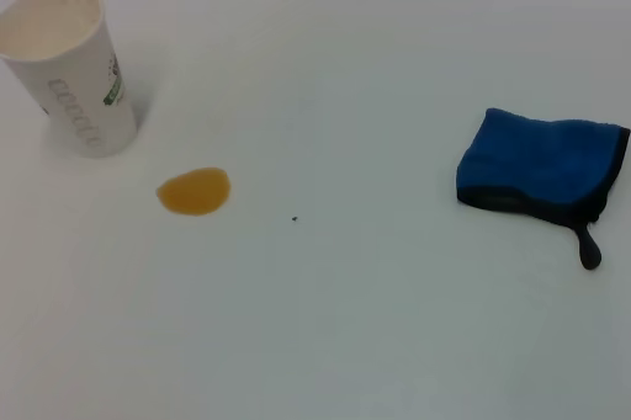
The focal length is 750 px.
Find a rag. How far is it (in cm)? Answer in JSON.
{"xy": [536, 166], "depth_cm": 59.8}
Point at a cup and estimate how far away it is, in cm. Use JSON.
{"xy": [75, 81], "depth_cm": 56.2}
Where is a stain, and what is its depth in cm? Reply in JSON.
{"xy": [194, 191], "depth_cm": 62.5}
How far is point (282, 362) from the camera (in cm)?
53.4
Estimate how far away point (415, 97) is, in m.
0.666
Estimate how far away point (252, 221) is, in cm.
60.5
